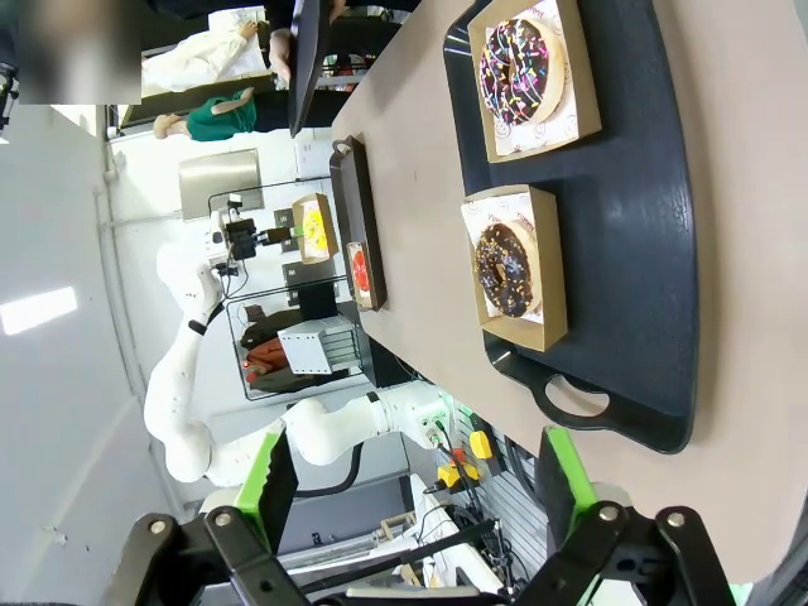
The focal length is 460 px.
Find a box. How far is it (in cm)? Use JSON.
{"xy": [573, 120], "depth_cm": 29.8}
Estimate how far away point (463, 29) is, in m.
0.420
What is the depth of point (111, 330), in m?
3.342
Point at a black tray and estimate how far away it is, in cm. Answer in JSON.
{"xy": [619, 183], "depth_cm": 30.4}
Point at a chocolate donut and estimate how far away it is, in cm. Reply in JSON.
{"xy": [506, 253], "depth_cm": 42.0}
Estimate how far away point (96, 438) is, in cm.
261.3
